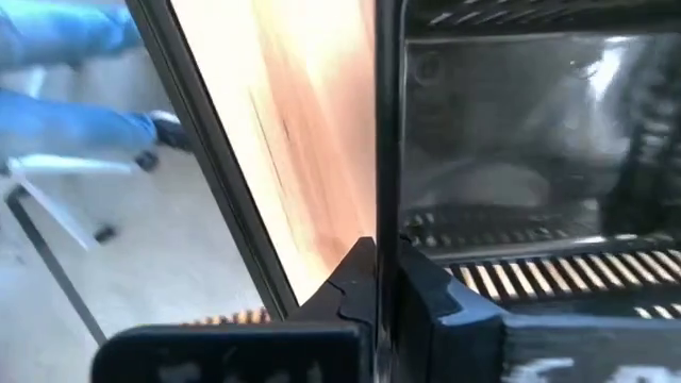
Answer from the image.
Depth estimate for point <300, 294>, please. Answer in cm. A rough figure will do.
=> Approx. 18 cm
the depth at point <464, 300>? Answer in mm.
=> Approx. 66 mm
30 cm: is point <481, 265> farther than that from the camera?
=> Nope
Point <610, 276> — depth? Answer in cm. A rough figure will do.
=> Approx. 16 cm
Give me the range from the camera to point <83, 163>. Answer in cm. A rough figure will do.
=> Approx. 127 cm
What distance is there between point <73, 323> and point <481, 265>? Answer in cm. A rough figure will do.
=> Approx. 198 cm
